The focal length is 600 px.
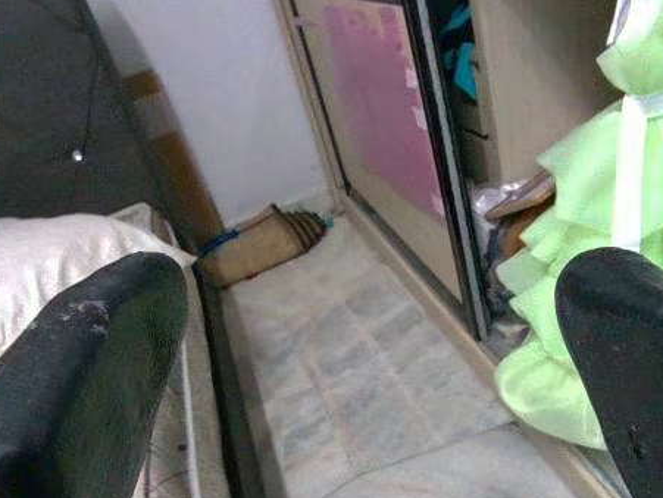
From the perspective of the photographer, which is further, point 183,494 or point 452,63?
point 452,63

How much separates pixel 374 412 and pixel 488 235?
0.410 meters

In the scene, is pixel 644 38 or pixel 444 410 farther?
pixel 444 410

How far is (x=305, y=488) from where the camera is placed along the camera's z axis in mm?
1051

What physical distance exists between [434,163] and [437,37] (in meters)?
0.202

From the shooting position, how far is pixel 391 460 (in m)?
1.047

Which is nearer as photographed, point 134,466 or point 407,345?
point 134,466

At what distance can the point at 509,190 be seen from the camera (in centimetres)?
102.7

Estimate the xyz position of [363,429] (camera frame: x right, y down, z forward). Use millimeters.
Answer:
(61, 341, 1125)

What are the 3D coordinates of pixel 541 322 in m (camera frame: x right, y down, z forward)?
(0.268, 0.094, 0.760)

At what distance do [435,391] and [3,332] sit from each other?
2.443ft

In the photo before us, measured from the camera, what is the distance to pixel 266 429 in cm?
119.3

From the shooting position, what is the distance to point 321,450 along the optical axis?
1.110 metres

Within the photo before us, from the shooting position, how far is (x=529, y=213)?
88.9 cm

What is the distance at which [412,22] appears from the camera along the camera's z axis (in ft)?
2.790

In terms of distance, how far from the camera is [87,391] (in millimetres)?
65

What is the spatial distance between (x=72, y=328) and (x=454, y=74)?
104.4 centimetres
